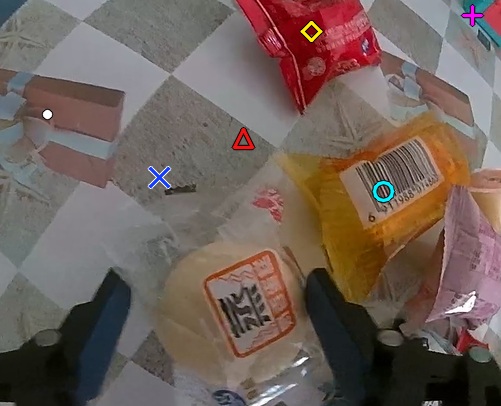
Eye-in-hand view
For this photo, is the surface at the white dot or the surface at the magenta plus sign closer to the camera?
the surface at the white dot
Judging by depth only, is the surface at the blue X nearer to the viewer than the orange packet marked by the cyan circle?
no
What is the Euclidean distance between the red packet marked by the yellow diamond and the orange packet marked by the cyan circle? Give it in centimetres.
8.0 centimeters
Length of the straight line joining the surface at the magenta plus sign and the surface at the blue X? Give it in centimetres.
33.6 centimeters
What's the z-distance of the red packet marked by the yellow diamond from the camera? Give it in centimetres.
13.6 centimeters
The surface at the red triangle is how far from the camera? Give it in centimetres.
15.6 centimeters
